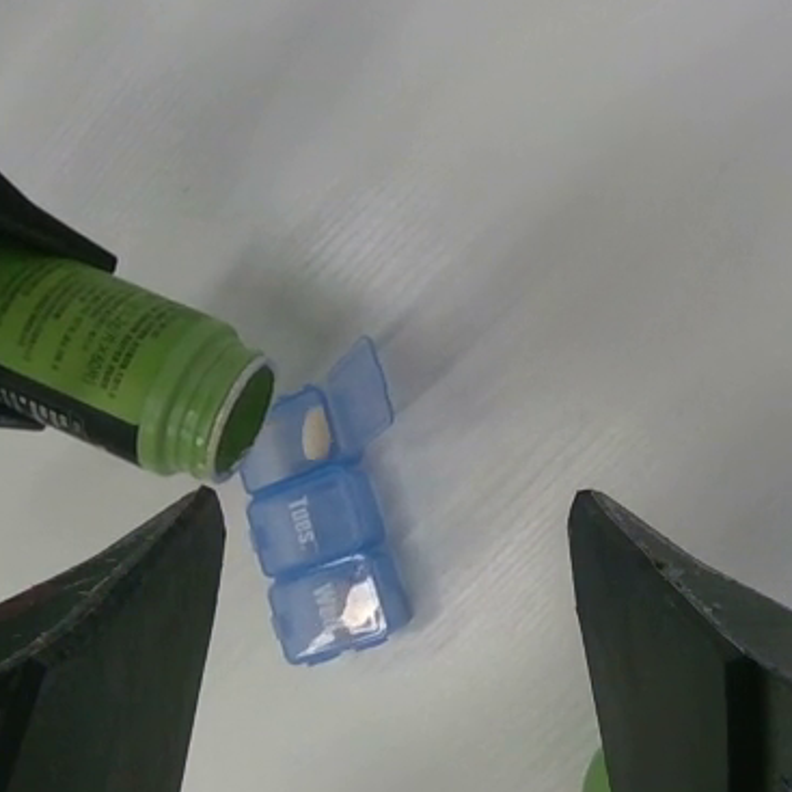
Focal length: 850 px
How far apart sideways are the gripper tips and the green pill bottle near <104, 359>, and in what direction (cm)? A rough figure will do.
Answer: left: 8cm
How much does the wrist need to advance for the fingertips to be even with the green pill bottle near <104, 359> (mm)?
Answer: about 75mm
